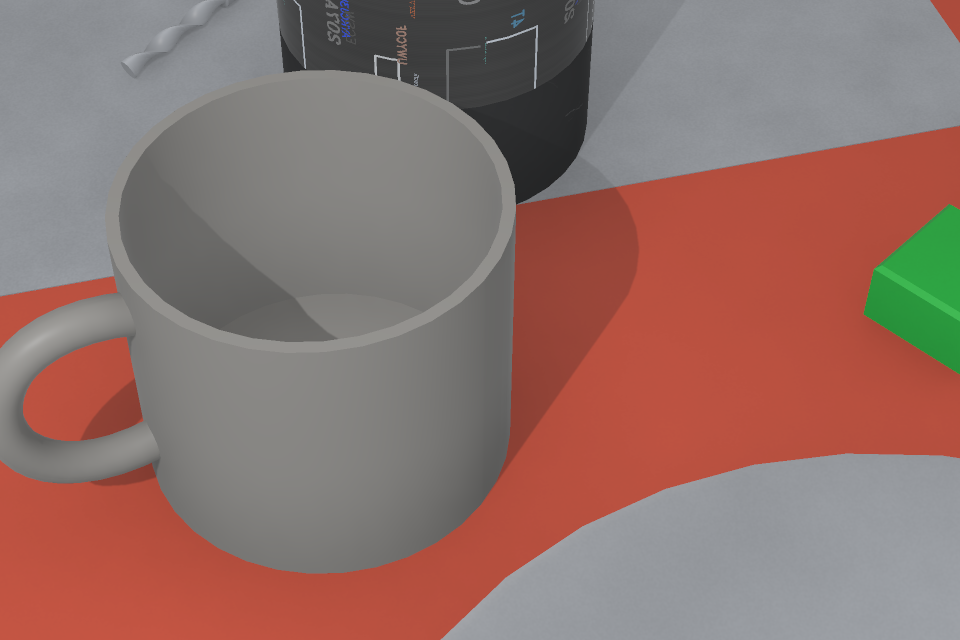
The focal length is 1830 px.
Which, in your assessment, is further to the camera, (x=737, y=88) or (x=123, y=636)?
(x=737, y=88)

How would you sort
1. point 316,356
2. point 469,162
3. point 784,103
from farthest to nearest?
point 784,103 > point 469,162 > point 316,356

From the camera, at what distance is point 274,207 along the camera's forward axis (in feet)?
1.507

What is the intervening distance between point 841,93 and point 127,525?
251 millimetres

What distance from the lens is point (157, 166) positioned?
16.61 inches

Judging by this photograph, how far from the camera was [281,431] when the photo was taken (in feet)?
1.285

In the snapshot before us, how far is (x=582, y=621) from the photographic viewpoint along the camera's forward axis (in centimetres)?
40.2

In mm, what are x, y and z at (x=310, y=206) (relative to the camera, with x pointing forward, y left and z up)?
(462, 43, 29)

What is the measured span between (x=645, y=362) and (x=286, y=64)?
0.131 m

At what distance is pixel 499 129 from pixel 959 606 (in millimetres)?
174

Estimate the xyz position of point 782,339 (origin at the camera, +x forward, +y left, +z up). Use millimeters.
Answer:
(481, -80, -5)

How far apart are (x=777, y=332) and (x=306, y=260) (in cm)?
12.5

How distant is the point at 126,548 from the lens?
434mm

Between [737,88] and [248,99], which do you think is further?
[737,88]

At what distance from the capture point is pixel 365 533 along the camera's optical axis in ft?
1.379

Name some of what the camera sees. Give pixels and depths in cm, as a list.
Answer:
- mug (300, 259): 47.5 cm

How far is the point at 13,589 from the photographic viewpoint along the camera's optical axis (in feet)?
1.398

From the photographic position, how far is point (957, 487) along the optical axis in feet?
1.392
